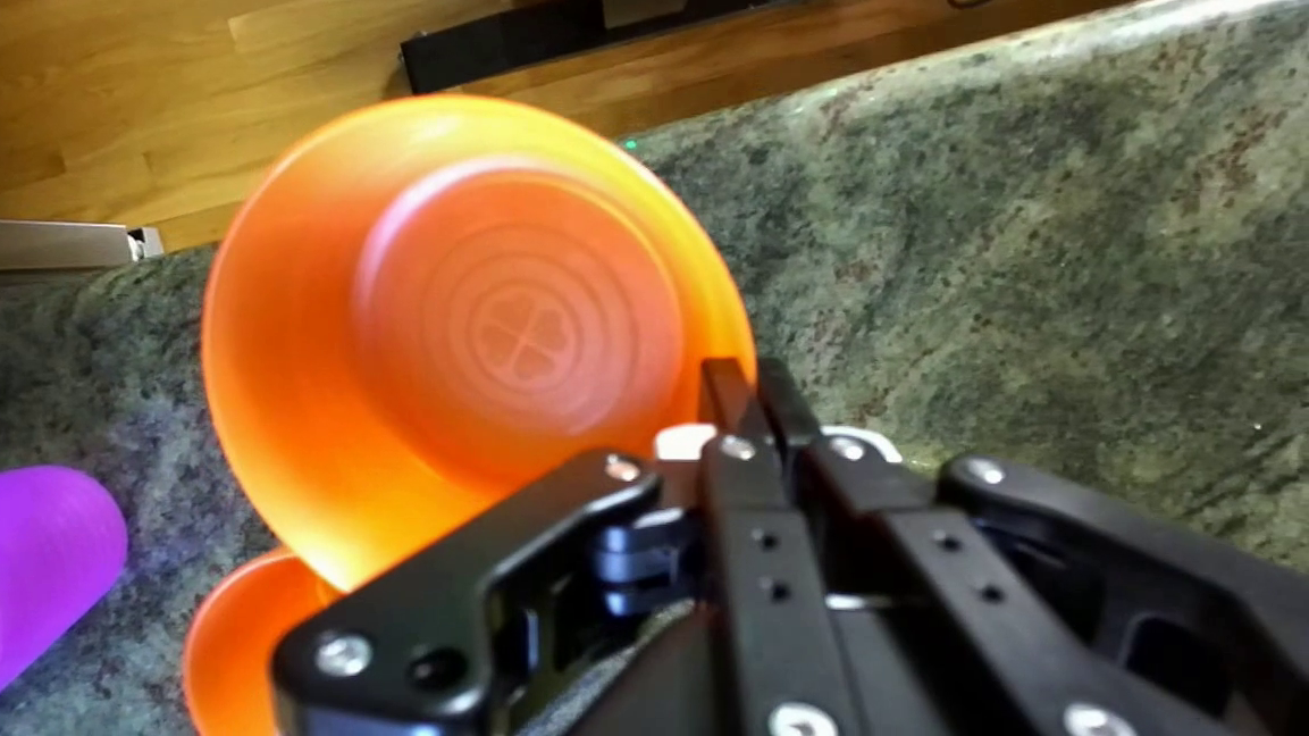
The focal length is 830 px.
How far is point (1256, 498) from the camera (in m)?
0.309
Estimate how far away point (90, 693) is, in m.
0.334
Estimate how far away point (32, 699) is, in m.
0.336
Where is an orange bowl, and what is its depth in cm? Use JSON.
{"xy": [473, 306], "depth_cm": 20.7}
